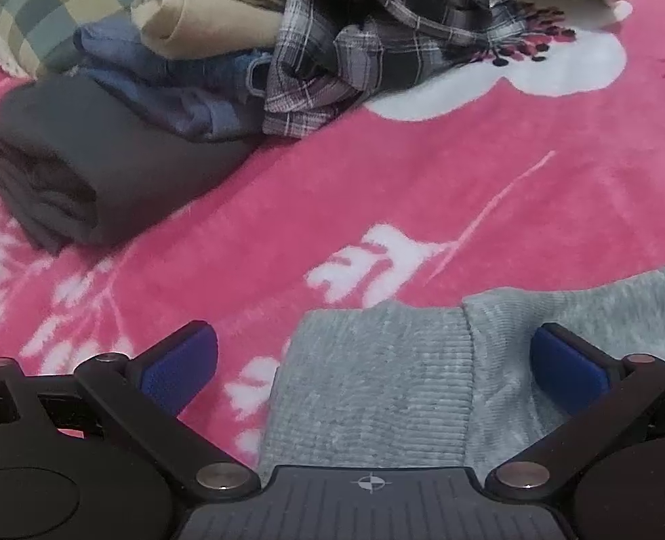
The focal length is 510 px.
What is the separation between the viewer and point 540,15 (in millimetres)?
335

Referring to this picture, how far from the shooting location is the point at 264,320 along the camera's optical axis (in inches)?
7.06

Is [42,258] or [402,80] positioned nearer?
[42,258]

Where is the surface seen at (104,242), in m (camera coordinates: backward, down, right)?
(-0.205, -0.010, -0.099)

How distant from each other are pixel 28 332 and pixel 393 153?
0.19 meters

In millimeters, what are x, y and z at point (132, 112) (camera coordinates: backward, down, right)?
(-261, -85, -114)

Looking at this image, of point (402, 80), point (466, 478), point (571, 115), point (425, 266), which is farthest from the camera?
point (402, 80)

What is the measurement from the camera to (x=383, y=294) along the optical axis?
178 mm

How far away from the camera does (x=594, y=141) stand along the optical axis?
22.4 cm

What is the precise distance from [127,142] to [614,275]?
0.22 metres

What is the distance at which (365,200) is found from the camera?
21.6 centimetres

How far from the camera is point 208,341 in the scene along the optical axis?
132mm

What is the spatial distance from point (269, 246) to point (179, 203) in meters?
0.06

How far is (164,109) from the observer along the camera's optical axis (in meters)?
0.26

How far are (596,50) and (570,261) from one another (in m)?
0.21

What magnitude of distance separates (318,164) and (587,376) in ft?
0.56

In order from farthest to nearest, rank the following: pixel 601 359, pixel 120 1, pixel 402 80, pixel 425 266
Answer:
1. pixel 120 1
2. pixel 402 80
3. pixel 425 266
4. pixel 601 359

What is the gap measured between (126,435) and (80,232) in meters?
0.16

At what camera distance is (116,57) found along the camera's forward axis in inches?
11.38

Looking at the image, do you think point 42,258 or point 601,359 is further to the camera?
point 42,258

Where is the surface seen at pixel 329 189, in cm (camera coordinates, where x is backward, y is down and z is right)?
(-22.5, -3.6, -0.1)

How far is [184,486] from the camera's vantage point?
64 mm

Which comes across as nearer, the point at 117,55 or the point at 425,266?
the point at 425,266
